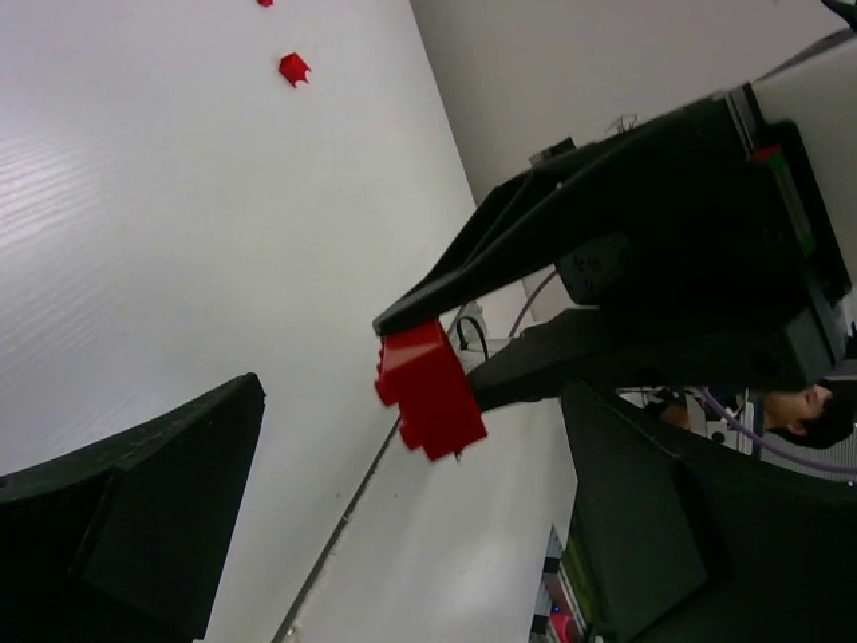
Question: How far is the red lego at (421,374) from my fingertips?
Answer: 0.2 in

